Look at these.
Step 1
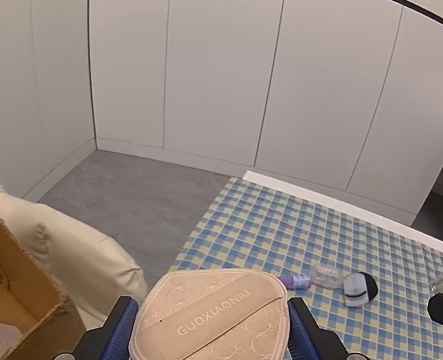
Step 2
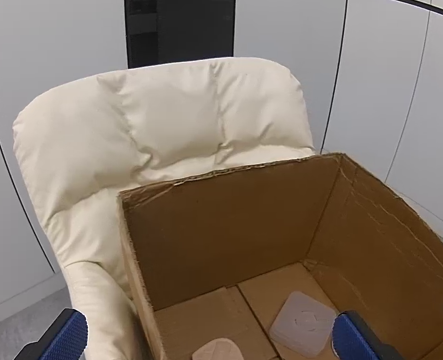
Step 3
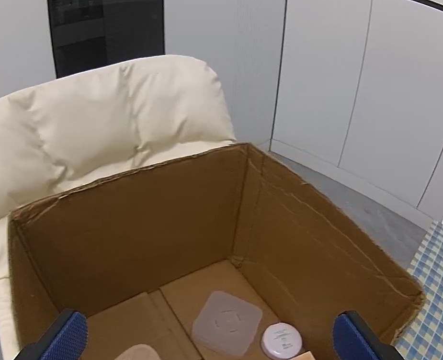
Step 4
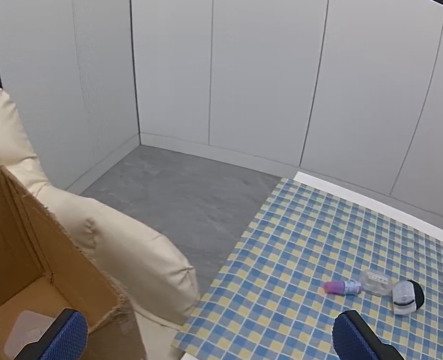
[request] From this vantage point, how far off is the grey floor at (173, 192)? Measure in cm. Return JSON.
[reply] {"value_cm": 131.9}
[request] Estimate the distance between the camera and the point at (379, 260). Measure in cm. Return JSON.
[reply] {"value_cm": 44.2}
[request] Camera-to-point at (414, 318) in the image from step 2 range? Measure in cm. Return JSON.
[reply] {"value_cm": 28.3}
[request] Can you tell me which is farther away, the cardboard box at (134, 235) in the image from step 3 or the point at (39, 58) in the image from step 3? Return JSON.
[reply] {"value": "point at (39, 58) in the image from step 3"}
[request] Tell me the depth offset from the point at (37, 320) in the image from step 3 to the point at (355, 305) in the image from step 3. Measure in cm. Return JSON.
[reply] {"value_cm": 7.6}
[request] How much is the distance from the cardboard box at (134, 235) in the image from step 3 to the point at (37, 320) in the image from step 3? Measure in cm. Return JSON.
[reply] {"value_cm": 16.0}
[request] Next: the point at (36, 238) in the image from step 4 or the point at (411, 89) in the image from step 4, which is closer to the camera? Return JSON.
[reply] {"value": "point at (36, 238) in the image from step 4"}
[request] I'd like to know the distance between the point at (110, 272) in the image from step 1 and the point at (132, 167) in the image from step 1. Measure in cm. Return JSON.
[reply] {"value_cm": 119.2}
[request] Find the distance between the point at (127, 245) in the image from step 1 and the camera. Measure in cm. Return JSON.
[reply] {"value_cm": 104.4}
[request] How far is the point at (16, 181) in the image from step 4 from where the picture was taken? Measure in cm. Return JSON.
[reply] {"value_cm": 27.5}
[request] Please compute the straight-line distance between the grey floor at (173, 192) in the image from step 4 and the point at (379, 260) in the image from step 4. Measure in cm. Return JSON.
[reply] {"value_cm": 100.9}
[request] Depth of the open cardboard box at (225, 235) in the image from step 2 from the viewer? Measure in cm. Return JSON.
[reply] {"value_cm": 36.0}
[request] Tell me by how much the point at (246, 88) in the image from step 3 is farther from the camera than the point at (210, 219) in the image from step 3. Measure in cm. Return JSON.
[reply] {"value_cm": 93.2}
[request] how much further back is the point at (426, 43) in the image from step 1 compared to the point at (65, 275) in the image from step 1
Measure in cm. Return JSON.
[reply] {"value_cm": 53.5}
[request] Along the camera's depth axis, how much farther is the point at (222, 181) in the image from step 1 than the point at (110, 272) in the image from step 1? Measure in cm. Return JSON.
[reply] {"value_cm": 111.6}
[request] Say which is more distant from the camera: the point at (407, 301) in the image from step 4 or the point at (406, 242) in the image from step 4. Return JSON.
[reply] {"value": "point at (406, 242) in the image from step 4"}
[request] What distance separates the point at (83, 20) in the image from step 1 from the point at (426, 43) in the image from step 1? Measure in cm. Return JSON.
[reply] {"value_cm": 152.8}
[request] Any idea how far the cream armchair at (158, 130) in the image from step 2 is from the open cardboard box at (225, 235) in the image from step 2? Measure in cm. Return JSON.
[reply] {"value_cm": 20.5}
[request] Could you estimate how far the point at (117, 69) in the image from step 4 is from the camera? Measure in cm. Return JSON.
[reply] {"value_cm": 131.3}
